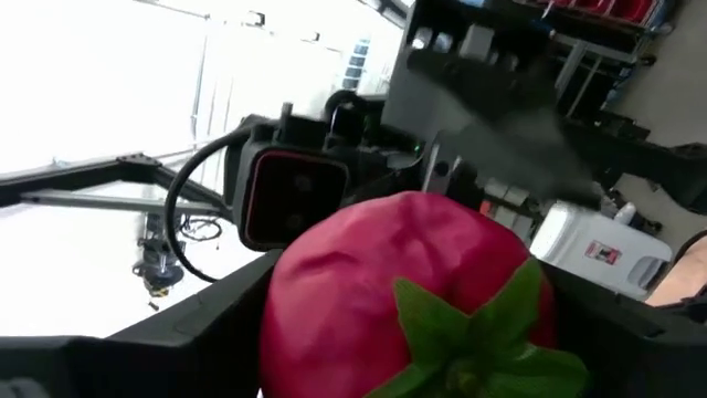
Would you say the spot at pixel (542, 349) lies more than 0.2 meters from where the camera is? No
Range to the spot at pixel (313, 75)? 3.84 meters
From this vantage point, how far off is the spot at pixel (456, 215)? 0.07 meters
